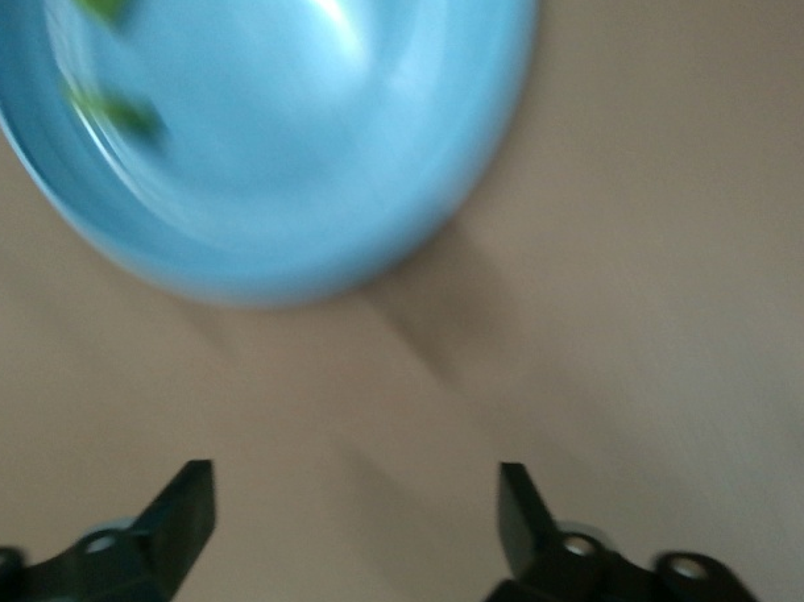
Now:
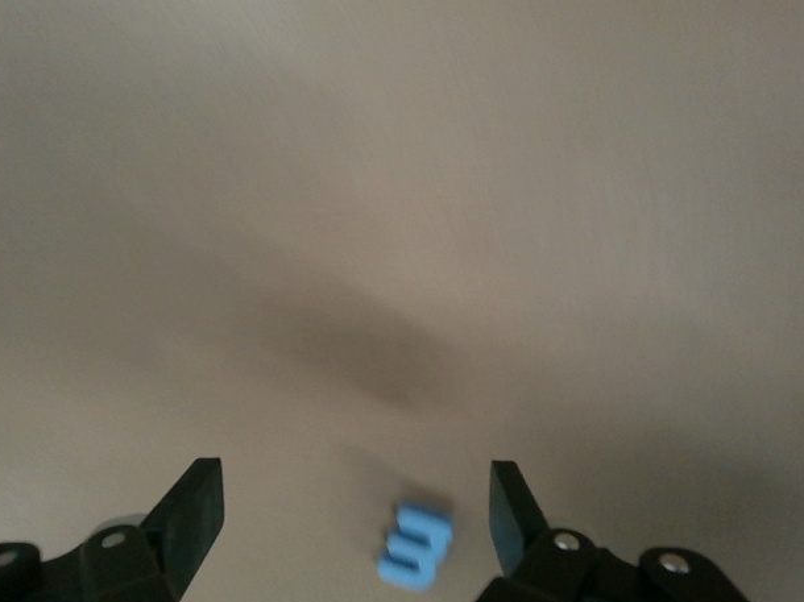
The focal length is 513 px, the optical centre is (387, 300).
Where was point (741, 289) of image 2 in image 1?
out of view
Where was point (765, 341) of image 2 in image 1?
out of view
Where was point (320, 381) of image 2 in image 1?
out of view
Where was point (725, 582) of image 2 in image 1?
on the gripper
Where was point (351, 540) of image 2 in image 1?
out of view
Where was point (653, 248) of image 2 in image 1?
out of view
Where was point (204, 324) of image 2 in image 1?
out of view
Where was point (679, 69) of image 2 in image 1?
out of view
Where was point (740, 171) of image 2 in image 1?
out of view
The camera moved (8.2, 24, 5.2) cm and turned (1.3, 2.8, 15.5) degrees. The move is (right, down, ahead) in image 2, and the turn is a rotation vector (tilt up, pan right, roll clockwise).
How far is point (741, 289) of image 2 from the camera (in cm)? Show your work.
In image 1: out of view, so can't triangulate
Depth ~ 18.8 cm
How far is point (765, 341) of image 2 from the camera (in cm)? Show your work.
In image 1: out of view, so can't triangulate
Depth ~ 19.2 cm
